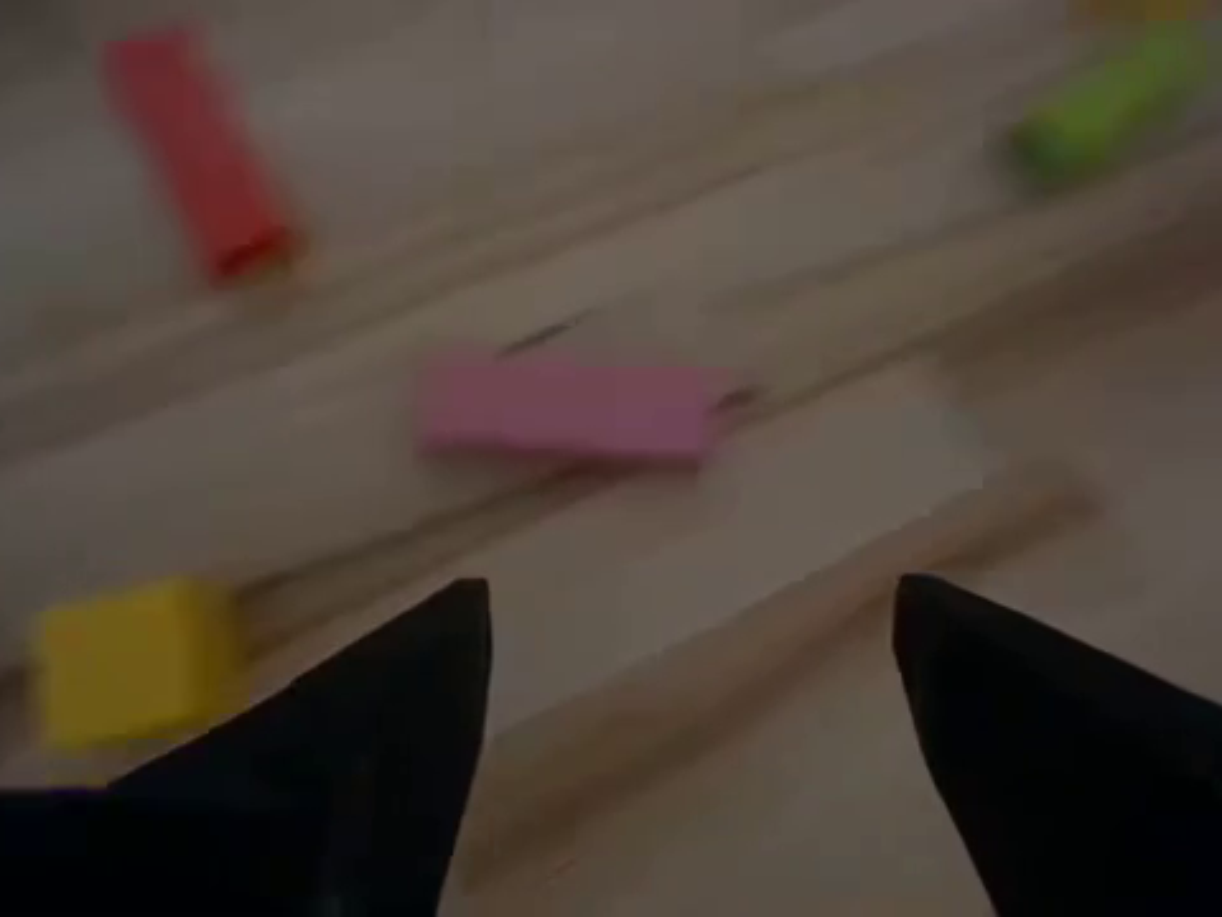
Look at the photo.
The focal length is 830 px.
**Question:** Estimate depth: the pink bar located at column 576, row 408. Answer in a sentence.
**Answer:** The pink bar located at column 576, row 408 has a depth from the camera of 21.4 cm.

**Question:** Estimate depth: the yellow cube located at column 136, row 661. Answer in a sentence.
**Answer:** The yellow cube located at column 136, row 661 has a depth from the camera of 17.2 cm.

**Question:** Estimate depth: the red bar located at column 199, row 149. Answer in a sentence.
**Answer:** The red bar located at column 199, row 149 has a depth from the camera of 22.3 cm.

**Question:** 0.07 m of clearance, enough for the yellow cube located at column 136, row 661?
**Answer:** yes

